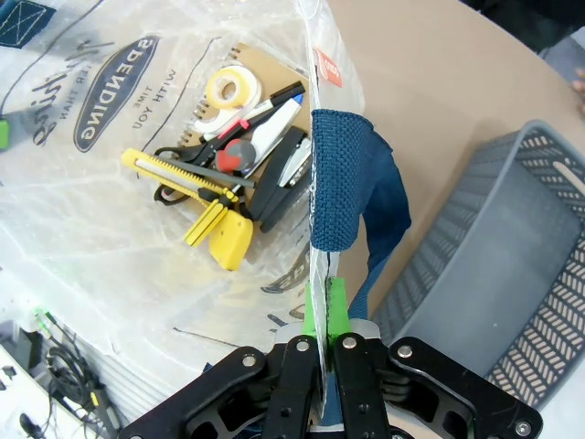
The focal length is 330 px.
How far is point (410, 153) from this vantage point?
35.6 cm

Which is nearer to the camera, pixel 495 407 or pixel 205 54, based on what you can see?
pixel 495 407

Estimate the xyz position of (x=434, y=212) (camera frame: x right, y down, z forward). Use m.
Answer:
(0.165, -0.016, 0.364)

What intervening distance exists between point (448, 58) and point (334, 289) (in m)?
0.340

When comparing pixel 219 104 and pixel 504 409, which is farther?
pixel 219 104

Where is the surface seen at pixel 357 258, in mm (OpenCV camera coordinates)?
(76, 37, 385)

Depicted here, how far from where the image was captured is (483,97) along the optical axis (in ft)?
1.077

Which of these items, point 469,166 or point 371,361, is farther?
point 469,166

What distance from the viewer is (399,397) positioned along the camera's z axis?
0.097 m

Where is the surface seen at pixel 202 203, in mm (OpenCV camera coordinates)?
(-108, -27, 383)

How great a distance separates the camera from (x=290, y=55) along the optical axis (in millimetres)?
355

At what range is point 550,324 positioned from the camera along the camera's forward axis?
0.314 meters

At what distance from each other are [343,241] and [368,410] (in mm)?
52

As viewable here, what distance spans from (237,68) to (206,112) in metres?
0.066

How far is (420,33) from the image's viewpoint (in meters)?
0.326

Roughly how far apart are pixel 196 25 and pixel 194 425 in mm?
418

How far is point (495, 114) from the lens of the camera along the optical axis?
1.080 ft

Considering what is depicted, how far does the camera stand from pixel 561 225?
13.21 inches

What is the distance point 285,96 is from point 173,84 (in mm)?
146

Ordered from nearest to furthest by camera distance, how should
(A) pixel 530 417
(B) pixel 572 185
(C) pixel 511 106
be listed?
(A) pixel 530 417 < (B) pixel 572 185 < (C) pixel 511 106

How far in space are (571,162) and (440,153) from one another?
15.8 cm

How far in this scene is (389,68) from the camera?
341 millimetres

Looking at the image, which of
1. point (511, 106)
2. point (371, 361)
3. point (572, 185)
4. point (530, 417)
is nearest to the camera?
point (530, 417)
